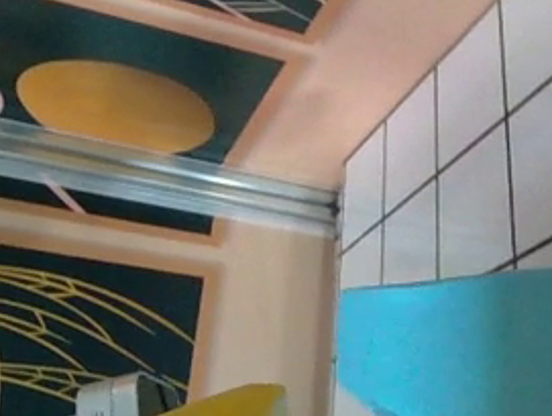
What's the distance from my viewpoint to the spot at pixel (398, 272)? approx. 64.7 centimetres
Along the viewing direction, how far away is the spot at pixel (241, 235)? approx. 87.6 centimetres
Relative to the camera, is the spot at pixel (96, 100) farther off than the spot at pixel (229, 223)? no
